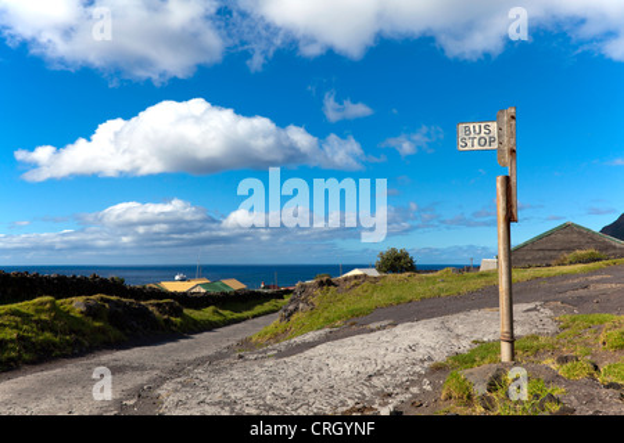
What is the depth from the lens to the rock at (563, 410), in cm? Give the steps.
Edge pixels: (550, 412), (575, 412)
Actual size parallel to the image plane ≈ 35.4 cm
Size in the image = 575 − 550 = 25 px
Focal length ≈ 430 px
Distance = focal length × actual size ÷ size in the image = 430 × 35.4 ÷ 25 = 608.9 cm
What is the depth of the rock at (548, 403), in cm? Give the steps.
Edge pixels: (538, 403), (560, 403)
Actual size parallel to the image plane ≈ 33.0 cm
Size in the image = 560 − 538 = 22 px
Distance = focal length × actual size ÷ size in the image = 430 × 33.0 ÷ 22 = 645.0 cm
